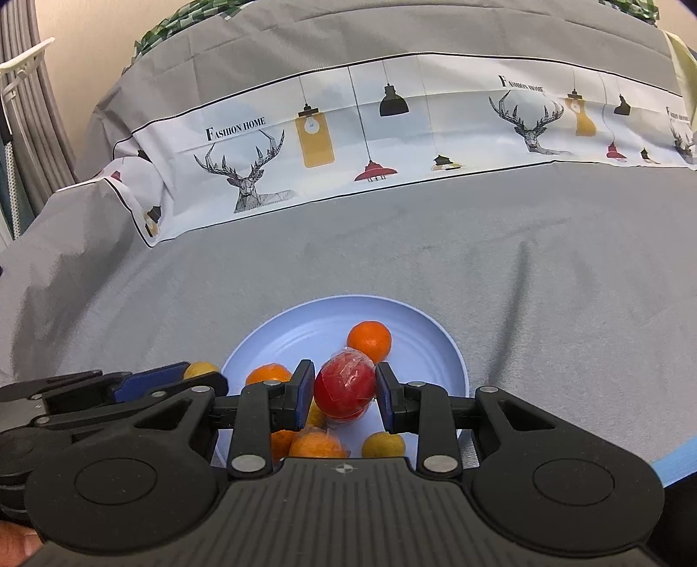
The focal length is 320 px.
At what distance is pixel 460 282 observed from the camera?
0.330 m

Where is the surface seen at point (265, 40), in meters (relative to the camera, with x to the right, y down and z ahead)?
(-0.162, -0.509, 0.503)

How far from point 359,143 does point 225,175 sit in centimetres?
28.3

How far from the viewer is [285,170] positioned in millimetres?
625

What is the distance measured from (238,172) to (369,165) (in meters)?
0.271

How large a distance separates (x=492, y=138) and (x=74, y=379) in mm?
748

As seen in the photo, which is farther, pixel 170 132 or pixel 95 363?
pixel 170 132

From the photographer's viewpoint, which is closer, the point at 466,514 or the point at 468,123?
the point at 466,514

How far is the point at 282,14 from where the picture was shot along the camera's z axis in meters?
0.477

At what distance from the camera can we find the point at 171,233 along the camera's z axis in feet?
1.920

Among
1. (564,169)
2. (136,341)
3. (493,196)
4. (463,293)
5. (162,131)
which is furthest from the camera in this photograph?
(162,131)

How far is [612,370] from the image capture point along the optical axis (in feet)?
0.666

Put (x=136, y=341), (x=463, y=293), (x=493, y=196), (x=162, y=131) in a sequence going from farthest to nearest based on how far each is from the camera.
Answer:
(x=162, y=131) > (x=493, y=196) > (x=136, y=341) > (x=463, y=293)

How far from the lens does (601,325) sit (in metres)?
0.241

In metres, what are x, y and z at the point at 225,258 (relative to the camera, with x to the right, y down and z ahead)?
(-0.178, -0.049, 0.462)

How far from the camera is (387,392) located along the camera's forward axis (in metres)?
0.105

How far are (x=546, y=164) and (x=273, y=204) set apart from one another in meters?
0.547

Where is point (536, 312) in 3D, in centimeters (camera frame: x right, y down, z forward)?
(18.1, 2.0, 27.2)

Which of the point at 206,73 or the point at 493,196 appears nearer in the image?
the point at 493,196

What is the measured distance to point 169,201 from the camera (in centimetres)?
61.9

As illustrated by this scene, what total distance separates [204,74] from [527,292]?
0.707m

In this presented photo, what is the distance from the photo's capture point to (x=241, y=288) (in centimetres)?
39.8

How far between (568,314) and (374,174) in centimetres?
44.0
